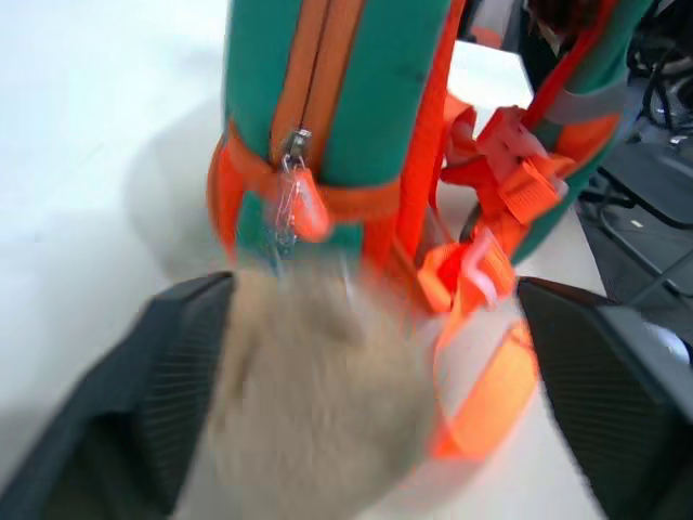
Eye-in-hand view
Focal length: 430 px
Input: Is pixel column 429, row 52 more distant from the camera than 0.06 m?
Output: yes
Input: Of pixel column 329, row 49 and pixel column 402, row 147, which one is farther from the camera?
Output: pixel column 402, row 147
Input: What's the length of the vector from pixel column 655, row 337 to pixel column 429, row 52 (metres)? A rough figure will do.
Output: 0.10 m
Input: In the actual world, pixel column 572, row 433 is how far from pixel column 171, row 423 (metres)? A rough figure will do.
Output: 0.07 m
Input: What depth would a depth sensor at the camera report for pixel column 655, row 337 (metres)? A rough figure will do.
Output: 0.07 m
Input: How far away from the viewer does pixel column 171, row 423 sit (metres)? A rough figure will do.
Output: 0.07 m
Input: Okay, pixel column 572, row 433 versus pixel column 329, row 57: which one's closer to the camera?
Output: pixel column 572, row 433
